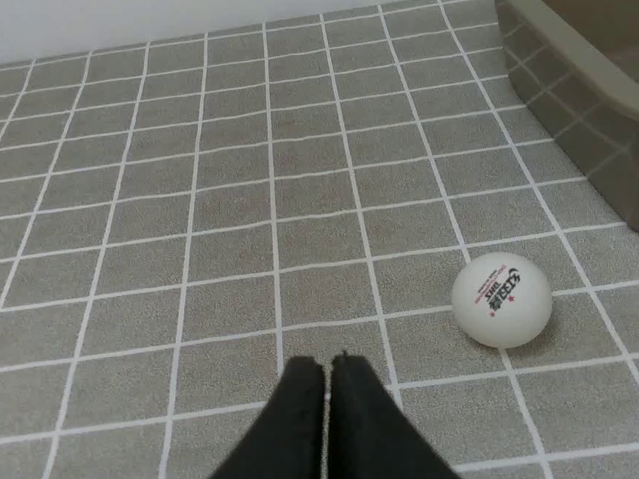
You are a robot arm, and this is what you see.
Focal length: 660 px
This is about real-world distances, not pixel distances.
the spot at pixel <525, 12> / the spot at pixel <166, 242> distance - 8.5 inches.
range to the spot at pixel <234, 268> - 13.4 inches.
the spot at pixel <234, 268> → the spot at pixel <243, 329> length - 1.6 inches.
straight-line distance the spot at pixel <340, 67> to the spot at pixel <43, 156> - 8.5 inches.
the spot at pixel <243, 329>/the spot at pixel <43, 156> closer to camera - The spot at pixel <243, 329>.
the spot at pixel <166, 242> to the spot at pixel <156, 341> depth separation - 2.1 inches.
